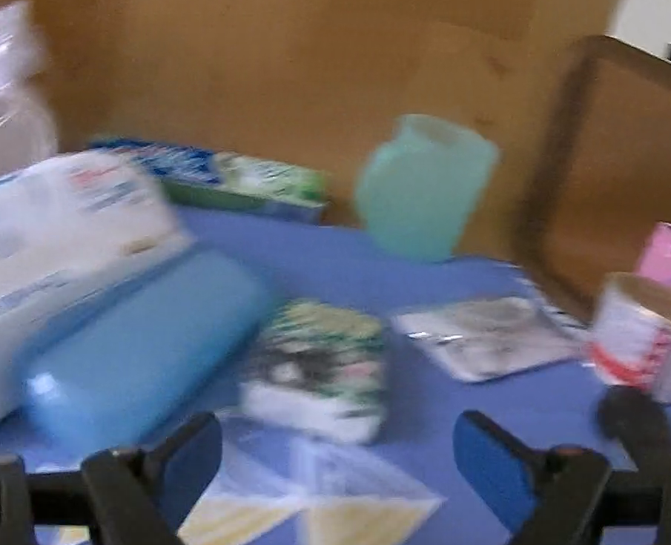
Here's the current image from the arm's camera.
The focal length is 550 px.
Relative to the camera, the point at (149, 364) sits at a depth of 0.20 m.
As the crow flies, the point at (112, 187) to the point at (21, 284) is 0.07 m.
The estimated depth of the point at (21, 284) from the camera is 0.19 m.
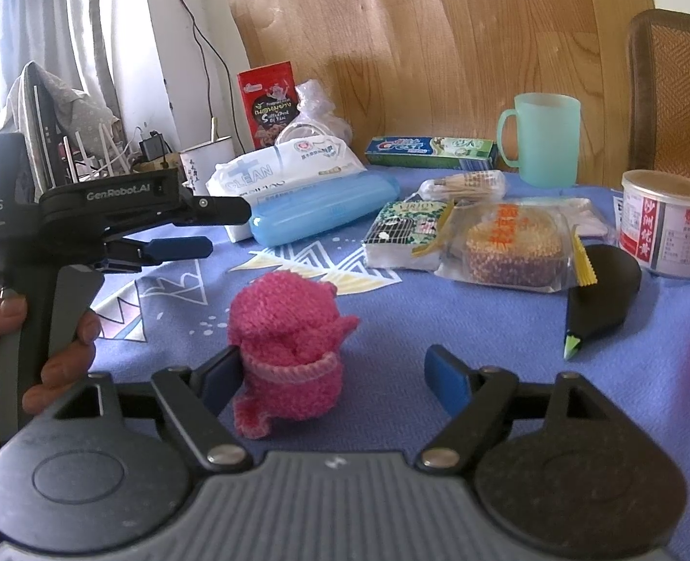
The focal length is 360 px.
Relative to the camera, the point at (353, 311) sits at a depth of 0.21 m.
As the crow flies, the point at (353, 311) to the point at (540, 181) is 0.30 m.
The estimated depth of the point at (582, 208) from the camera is 0.26 m.
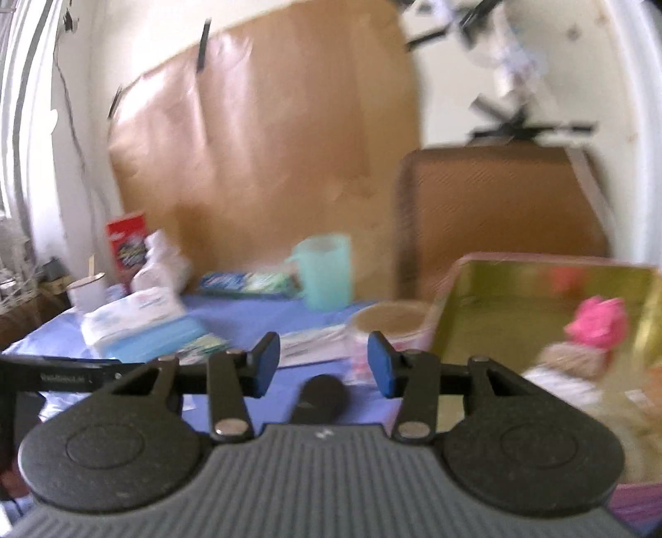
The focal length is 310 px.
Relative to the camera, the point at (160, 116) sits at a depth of 0.59 m.
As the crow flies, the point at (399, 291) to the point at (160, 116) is 0.65 m.
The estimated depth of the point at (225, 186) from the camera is 0.59 m.
